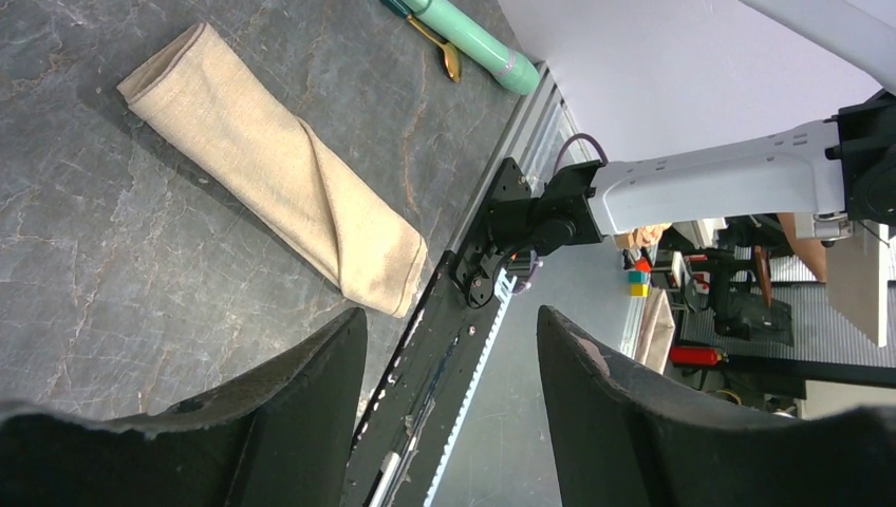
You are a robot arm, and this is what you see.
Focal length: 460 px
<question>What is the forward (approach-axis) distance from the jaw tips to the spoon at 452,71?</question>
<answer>I'd say 40.8 cm.</answer>
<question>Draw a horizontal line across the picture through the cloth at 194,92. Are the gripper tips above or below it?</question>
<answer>In the picture, the gripper tips are below the cloth at 194,92.</answer>
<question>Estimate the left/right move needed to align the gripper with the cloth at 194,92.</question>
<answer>15.7 cm left.</answer>
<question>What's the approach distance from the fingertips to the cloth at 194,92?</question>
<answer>Close to 17.5 cm.</answer>
